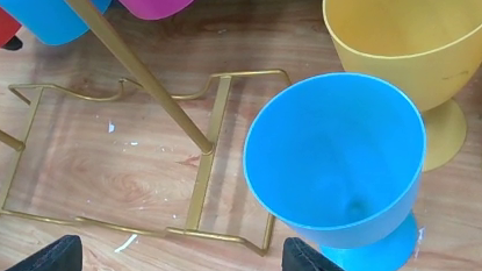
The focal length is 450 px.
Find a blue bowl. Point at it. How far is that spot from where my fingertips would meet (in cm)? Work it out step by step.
Where the fingertips would meet: at (180, 249), depth ≈ 14.9 cm
Blue bowl: at (336, 145), depth ≈ 27.5 cm
Ahead = object depth − fingertip depth = 27.5 − 14.9 = 12.6 cm
Right of the fingertips ≈ 8.9 cm
Down from the fingertips ≈ -4.6 cm
Total distance = √(ahead² + right² + down²) = √(12.6² + 8.9² + (-4.6)²) = 16.1 cm
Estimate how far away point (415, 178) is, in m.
0.193
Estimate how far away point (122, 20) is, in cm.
55.5
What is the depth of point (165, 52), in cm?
50.7
